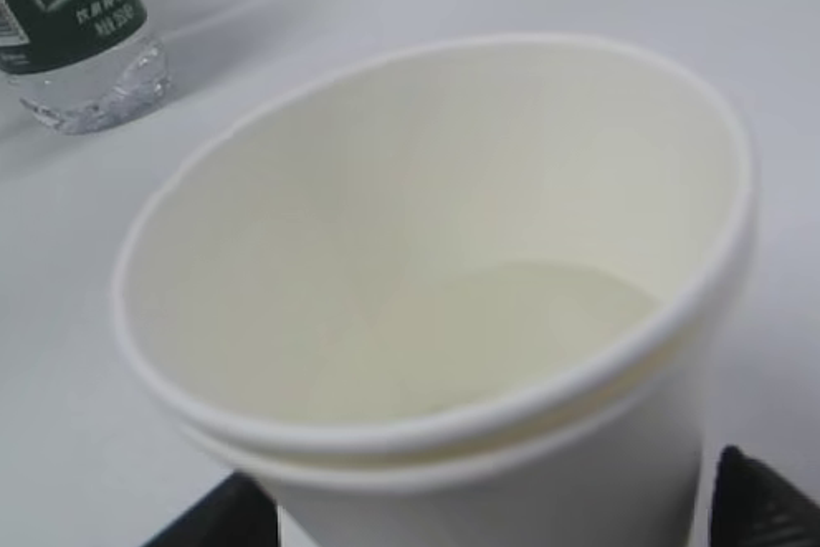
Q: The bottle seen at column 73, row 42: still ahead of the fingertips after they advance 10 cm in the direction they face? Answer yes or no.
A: yes
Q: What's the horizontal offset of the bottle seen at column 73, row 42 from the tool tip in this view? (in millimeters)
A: left by 150 mm
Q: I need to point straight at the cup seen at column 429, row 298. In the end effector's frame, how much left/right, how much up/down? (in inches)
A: left by 0.4 in and up by 1.0 in
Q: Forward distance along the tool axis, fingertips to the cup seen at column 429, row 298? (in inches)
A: approximately 1.1 in
